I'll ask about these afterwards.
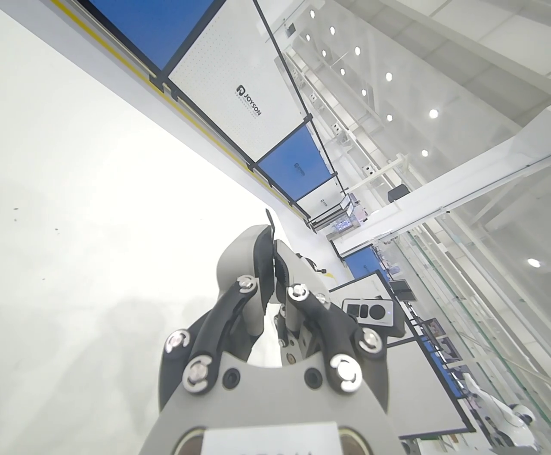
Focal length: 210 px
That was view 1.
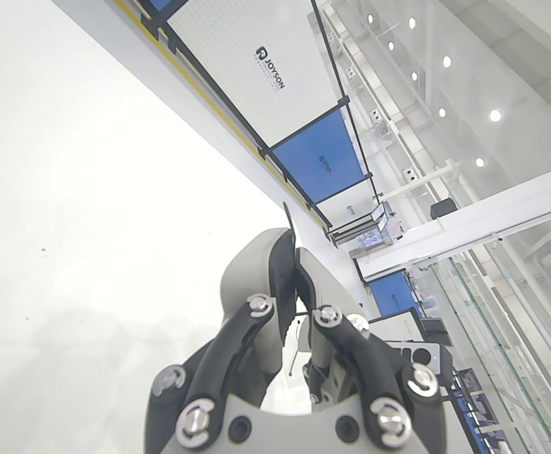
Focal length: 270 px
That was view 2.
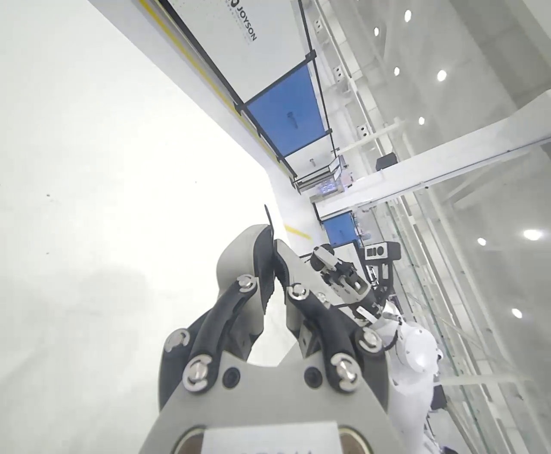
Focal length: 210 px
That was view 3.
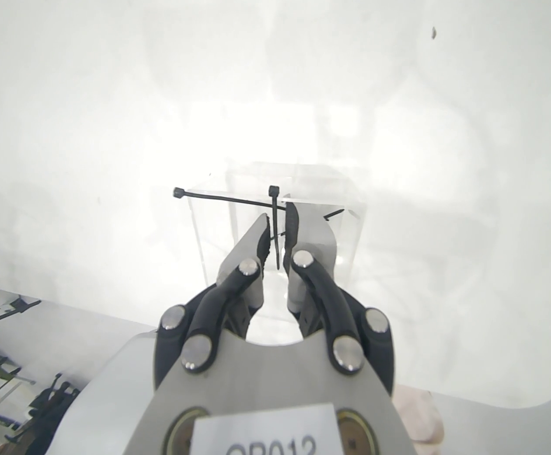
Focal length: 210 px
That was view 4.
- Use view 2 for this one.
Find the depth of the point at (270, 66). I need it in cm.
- about 208 cm
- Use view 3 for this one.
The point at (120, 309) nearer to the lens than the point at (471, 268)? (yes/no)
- yes
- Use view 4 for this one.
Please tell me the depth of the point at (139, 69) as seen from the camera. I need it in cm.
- about 12 cm
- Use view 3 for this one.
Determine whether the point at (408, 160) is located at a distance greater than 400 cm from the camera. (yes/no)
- no
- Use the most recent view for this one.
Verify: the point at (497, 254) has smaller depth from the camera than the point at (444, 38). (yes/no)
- no
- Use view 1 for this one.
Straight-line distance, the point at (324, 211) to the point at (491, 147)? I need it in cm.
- about 266 cm
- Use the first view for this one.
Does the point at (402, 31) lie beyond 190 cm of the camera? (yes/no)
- yes
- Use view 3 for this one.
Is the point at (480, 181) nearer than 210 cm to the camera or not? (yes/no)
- no
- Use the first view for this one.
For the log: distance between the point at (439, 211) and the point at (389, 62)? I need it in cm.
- about 309 cm
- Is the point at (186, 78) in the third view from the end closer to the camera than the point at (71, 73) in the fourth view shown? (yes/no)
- no
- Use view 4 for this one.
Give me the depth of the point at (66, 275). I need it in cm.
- about 25 cm
